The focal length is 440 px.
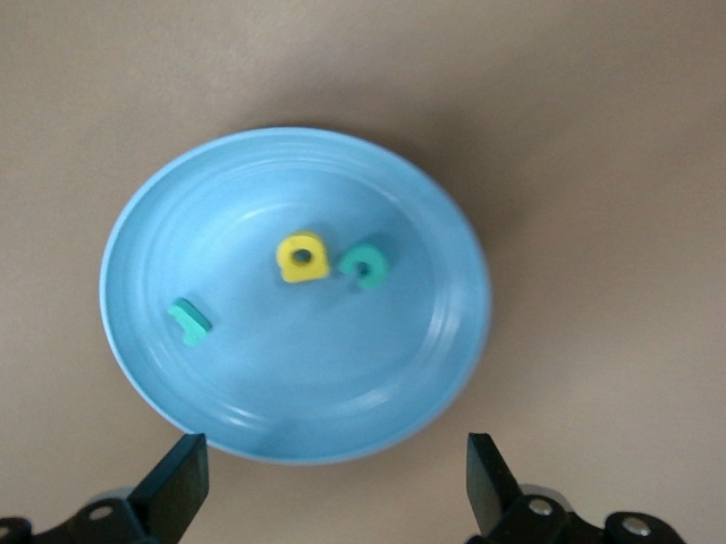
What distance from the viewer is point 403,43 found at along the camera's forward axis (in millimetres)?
201

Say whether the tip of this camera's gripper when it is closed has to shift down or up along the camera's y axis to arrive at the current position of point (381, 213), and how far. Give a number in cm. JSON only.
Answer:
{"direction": "up", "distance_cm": 9.5}

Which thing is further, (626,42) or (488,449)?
(626,42)

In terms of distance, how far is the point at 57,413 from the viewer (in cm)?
27.1

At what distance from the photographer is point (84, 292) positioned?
0.240 metres

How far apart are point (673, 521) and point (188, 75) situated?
18.59 inches

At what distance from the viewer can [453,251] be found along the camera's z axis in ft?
0.740

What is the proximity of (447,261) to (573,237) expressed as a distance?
0.077 metres

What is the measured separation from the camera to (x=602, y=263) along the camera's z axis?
256 mm

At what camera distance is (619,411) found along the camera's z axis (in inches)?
12.00

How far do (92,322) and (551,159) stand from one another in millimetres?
267

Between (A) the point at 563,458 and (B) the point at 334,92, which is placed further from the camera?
(A) the point at 563,458

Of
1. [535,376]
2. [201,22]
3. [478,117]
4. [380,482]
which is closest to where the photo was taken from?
[201,22]

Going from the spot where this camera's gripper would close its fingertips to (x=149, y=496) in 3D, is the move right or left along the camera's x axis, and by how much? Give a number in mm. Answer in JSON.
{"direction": "left", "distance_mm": 46}

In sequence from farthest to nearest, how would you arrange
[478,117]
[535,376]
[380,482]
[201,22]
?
1. [380,482]
2. [535,376]
3. [478,117]
4. [201,22]

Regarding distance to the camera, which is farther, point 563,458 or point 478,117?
point 563,458

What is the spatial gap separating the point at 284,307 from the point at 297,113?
0.103 m

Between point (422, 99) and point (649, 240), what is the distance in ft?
0.514

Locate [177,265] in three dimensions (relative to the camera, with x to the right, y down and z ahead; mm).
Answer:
(-100, -6, 231)

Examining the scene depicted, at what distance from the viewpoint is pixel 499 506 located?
0.373 feet

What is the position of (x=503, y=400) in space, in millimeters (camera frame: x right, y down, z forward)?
(91, 83, 293)

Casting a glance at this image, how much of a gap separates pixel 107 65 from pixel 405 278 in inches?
6.86

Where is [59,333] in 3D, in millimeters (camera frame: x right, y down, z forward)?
(-175, 32, 248)

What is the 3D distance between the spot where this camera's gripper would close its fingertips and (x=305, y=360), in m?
0.102

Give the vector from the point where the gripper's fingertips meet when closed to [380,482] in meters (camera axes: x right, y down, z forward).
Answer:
(0.020, 0.086, 0.151)

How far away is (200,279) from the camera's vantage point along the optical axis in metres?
0.237

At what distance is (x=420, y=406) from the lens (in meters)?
0.267
